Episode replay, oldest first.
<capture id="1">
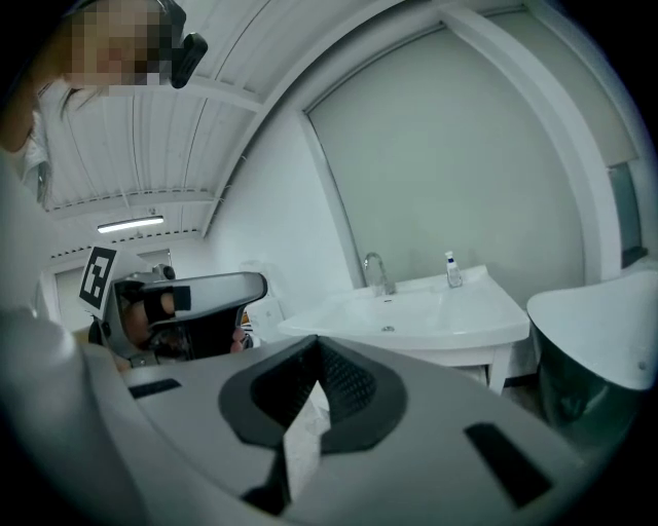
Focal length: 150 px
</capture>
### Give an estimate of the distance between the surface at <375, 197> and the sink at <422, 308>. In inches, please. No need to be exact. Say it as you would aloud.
Thirty inches.

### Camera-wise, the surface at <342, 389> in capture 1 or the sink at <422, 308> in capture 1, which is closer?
The surface at <342, 389> in capture 1.

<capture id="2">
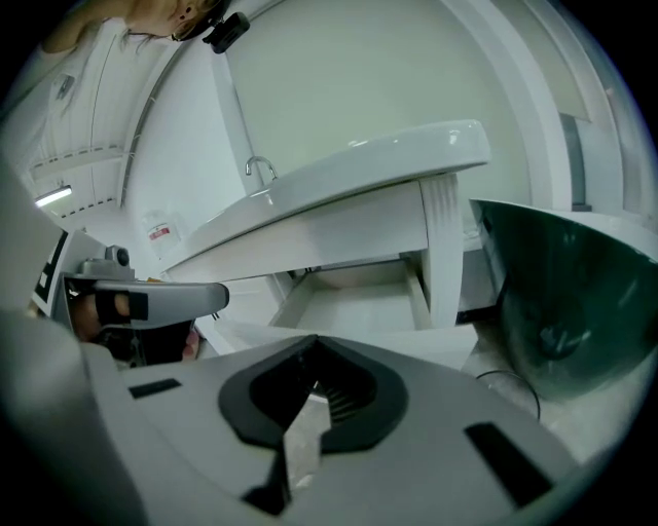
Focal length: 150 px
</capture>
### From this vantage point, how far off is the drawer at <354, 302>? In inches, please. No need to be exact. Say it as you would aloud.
Thirteen inches.

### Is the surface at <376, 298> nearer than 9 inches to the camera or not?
No.

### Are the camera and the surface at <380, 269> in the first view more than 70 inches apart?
No.

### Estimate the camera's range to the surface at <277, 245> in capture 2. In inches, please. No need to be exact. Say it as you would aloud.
Eleven inches.

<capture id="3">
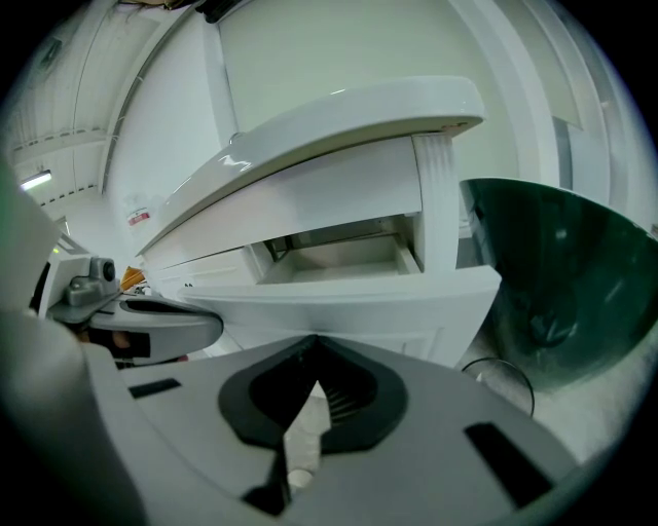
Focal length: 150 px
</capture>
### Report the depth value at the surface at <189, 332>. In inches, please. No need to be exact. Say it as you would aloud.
Three inches.

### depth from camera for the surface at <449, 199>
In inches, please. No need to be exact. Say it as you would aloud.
Six inches.

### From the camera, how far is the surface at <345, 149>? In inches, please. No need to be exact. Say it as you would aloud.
Six inches.

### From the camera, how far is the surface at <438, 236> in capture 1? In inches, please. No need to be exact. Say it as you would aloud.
Thirty-two inches.

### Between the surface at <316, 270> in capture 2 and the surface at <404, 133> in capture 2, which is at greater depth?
The surface at <316, 270> in capture 2.

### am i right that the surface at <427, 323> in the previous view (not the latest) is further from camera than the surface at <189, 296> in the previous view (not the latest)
Yes.

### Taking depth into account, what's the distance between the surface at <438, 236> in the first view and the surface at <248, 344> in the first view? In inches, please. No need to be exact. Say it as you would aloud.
Seventy-six inches.

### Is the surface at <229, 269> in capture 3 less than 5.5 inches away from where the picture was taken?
No.

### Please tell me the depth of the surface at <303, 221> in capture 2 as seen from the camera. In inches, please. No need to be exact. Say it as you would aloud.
Nine inches.

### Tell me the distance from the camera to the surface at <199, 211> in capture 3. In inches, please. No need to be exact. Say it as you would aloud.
Ten inches.

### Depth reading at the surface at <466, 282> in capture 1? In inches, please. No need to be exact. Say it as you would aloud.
Twenty-three inches.

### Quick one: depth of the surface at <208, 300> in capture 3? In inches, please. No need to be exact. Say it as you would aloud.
Five inches.

